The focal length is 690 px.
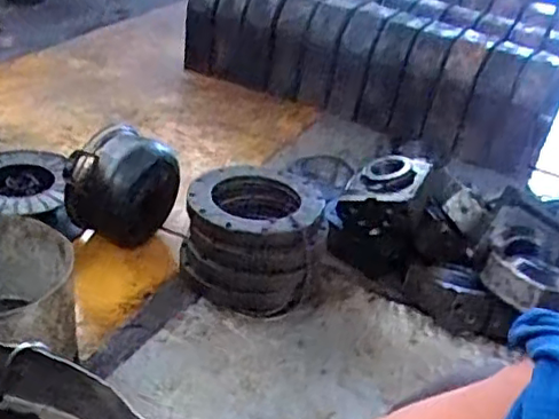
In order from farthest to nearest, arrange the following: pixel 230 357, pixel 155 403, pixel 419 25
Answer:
pixel 419 25
pixel 230 357
pixel 155 403

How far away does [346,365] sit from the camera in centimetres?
126.5

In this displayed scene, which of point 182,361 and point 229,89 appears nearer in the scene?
point 182,361

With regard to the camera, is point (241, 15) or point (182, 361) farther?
point (241, 15)

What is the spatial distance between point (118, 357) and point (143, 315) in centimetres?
9.2

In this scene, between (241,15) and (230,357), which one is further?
(241,15)

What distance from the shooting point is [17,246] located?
1179 millimetres

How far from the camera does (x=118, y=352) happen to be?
1.173 meters

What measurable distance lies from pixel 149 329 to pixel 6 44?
1585 millimetres

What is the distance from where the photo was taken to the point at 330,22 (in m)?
2.358

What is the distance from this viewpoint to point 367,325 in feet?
4.435

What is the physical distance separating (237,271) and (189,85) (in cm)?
123.6

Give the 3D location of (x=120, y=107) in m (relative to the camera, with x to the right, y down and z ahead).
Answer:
(-0.502, -0.324, 2.163)

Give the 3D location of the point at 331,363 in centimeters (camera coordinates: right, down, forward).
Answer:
(9.6, 28.3, 125.4)

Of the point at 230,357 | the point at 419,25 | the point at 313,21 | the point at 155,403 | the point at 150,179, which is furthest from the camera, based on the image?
the point at 419,25

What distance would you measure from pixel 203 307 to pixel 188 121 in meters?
0.975

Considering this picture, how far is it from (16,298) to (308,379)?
542 millimetres

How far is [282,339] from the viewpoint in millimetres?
1259

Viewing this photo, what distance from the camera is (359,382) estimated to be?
1.236 metres

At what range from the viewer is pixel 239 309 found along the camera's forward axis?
1.289 m

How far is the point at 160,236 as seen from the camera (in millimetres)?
1479

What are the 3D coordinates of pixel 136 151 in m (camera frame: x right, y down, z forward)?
(-0.283, -0.115, 1.357)

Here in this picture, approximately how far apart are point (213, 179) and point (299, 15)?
0.996 metres
